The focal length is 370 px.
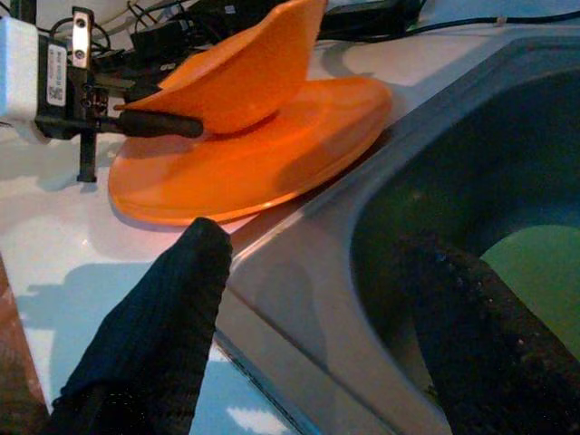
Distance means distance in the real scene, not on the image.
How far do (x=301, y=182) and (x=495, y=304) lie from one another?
0.488ft

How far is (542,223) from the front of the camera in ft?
1.16

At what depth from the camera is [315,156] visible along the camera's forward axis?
0.24 meters

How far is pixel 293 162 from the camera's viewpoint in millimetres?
242

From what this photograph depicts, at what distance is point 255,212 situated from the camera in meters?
0.21

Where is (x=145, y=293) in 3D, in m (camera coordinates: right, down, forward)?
(-0.027, 0.015, 0.069)

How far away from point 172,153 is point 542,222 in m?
0.36

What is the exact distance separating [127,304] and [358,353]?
9.3cm

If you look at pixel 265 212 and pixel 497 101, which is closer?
pixel 265 212

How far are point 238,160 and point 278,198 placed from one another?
7.9cm

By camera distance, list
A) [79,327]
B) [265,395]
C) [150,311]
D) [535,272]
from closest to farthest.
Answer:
[150,311]
[265,395]
[79,327]
[535,272]

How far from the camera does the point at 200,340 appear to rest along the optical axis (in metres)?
0.08

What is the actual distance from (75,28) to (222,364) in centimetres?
19.9

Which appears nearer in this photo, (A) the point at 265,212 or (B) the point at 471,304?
(B) the point at 471,304

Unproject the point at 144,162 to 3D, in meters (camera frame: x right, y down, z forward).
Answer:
(-0.113, -0.040, 0.288)

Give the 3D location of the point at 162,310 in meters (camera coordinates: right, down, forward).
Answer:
(-0.022, 0.018, 0.066)

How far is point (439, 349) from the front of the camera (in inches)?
3.09

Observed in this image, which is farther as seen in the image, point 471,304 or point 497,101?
point 497,101

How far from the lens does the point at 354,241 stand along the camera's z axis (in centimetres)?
18.3

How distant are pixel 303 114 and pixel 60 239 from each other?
0.660 ft

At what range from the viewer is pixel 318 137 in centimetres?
26.0

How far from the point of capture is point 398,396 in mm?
117

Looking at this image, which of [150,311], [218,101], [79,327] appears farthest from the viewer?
[218,101]
